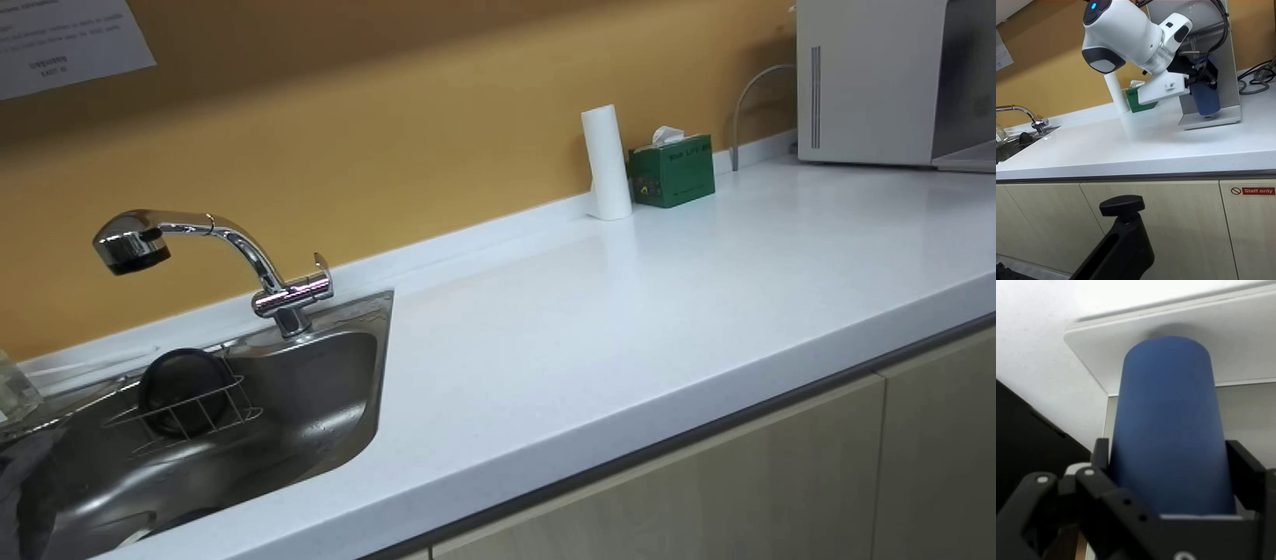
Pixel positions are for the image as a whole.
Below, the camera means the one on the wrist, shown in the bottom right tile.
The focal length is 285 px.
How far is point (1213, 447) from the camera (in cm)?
14.2
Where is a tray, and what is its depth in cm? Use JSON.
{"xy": [1261, 342], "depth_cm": 20.6}
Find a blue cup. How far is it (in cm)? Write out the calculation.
Position in the image: (1170, 412)
Edges: (1112, 440), (1221, 421)
Span in the image = √((1221 − 1112)² + (440 − 421)²) = 111 px
Actual span ≈ 6.1 cm
Distance = focal length × actual span / span in the image = 285 × 6.1 / 111 = 15.7 cm
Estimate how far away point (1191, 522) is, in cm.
9.4
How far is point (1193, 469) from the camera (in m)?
0.131
